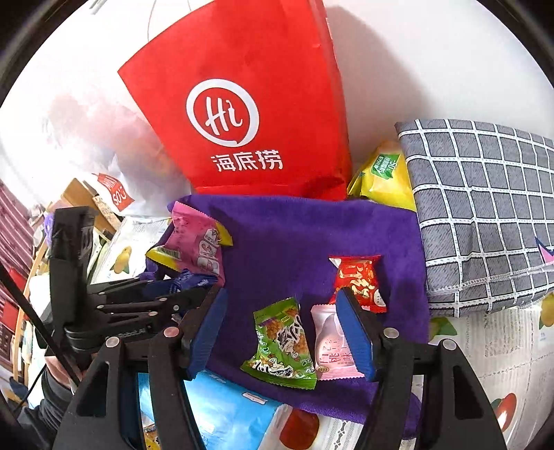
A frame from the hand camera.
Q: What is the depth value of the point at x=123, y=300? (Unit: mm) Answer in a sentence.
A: The range from the camera to the point at x=123, y=300 is 172 millimetres.
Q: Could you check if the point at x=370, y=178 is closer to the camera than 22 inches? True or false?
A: True
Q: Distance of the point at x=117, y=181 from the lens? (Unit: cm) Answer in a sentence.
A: Seen from the camera, the point at x=117, y=181 lies at a depth of 27.4 centimetres.
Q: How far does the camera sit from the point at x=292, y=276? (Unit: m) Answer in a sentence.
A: The point at x=292, y=276 has a depth from the camera of 0.233 metres.
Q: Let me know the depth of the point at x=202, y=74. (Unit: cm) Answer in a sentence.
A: Seen from the camera, the point at x=202, y=74 lies at a depth of 14.7 centimetres.
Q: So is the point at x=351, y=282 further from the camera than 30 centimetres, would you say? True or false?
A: False
